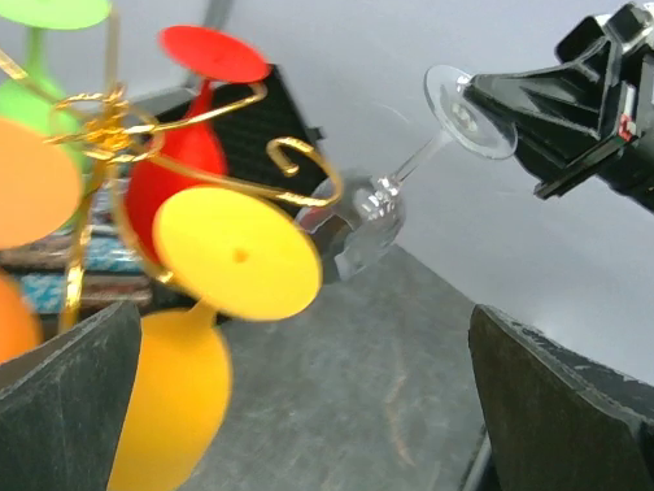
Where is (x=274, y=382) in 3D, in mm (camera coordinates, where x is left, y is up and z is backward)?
(59, -152, -619)

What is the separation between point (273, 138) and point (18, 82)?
1.171ft

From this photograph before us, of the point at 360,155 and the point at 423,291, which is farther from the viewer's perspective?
the point at 360,155

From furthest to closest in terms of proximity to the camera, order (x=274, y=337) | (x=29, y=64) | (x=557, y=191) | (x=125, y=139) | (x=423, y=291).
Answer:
1. (x=423, y=291)
2. (x=274, y=337)
3. (x=557, y=191)
4. (x=29, y=64)
5. (x=125, y=139)

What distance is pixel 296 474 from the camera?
0.552m

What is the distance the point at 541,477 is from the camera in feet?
0.337

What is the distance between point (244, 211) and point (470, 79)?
0.555 ft

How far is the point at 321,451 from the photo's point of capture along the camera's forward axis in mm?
583

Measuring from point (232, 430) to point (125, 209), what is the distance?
0.837 feet

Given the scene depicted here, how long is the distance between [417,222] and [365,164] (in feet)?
0.423

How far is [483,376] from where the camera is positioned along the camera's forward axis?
136 mm

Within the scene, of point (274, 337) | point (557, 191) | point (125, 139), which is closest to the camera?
point (125, 139)

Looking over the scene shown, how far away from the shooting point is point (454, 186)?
873 mm

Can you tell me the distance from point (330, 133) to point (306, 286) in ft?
2.383

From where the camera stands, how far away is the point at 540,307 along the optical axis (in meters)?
0.885

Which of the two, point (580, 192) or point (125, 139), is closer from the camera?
point (125, 139)

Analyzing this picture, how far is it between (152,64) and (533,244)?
0.670 meters

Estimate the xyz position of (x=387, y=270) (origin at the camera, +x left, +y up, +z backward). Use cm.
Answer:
(-9.1, -3.9, -85.4)

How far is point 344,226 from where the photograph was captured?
379 mm

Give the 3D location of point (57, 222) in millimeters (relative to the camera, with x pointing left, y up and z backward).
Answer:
(100, 8, -204)

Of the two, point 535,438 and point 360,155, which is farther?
point 360,155

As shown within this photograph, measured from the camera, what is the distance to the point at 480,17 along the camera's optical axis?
2.497 feet

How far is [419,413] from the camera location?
0.677 m
